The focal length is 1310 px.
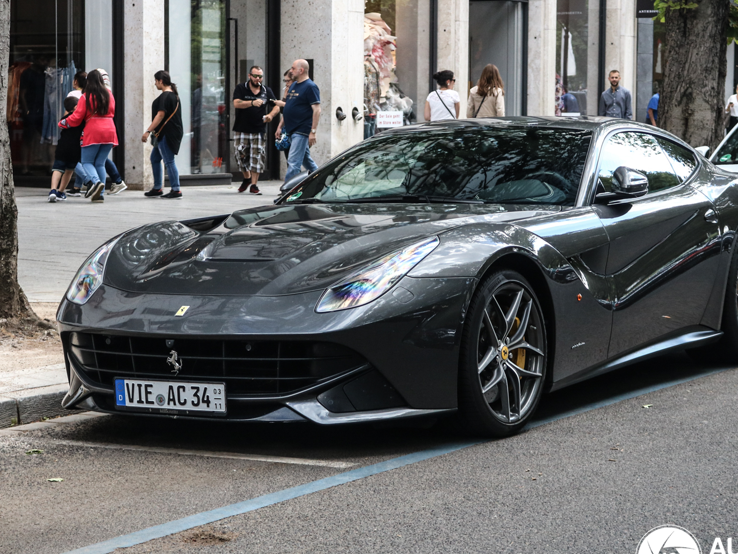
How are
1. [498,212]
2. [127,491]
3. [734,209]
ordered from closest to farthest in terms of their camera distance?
[127,491]
[498,212]
[734,209]

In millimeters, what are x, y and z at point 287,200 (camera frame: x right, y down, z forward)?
(-421, -395, 6722)

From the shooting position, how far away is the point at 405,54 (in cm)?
2447

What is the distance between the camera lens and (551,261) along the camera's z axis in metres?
5.72

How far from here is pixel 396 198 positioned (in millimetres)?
6255

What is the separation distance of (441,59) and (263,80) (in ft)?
14.1

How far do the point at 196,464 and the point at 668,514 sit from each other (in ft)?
6.07

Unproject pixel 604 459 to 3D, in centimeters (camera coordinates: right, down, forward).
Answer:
(94, 72, 517)

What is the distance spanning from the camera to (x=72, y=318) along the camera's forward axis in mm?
5468

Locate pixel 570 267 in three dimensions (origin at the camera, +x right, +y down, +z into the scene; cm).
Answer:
(90, -4, 584)

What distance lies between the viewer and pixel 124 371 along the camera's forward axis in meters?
5.31

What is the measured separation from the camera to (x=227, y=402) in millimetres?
5089

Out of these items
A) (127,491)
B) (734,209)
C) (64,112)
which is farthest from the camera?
(64,112)

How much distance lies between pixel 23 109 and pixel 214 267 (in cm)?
1531

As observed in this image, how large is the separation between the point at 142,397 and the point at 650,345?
268 centimetres

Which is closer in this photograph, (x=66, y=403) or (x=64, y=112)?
(x=66, y=403)

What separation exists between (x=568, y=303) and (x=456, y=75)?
19.2 metres

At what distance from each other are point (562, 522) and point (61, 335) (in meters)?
2.36

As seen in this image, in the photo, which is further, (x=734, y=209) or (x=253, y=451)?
(x=734, y=209)

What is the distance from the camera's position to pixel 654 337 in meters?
6.56

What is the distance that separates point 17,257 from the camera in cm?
899

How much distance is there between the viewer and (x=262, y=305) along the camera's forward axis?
5.04m
